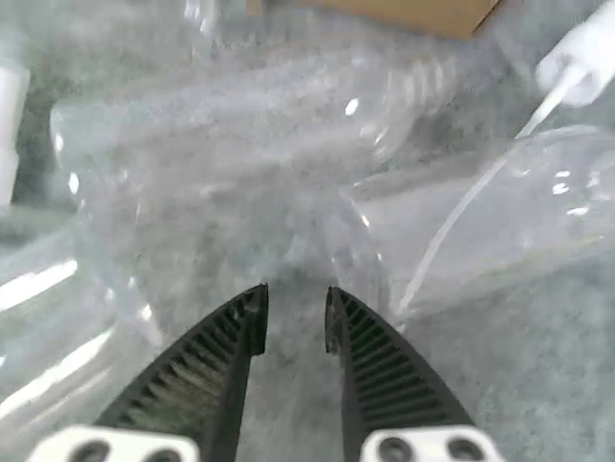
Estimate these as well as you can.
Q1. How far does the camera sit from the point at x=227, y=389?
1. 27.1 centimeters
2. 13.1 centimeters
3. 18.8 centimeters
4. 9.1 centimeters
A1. 4

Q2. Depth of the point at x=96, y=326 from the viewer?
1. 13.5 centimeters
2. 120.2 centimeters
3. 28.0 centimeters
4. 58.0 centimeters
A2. 1

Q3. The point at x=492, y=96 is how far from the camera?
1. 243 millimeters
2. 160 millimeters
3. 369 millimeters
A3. 2

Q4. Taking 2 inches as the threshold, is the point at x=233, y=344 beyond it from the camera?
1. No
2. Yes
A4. 2

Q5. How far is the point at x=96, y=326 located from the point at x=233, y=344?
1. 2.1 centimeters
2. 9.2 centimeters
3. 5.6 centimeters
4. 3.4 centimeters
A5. 3

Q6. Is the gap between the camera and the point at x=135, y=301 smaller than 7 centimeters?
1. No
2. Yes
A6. 1

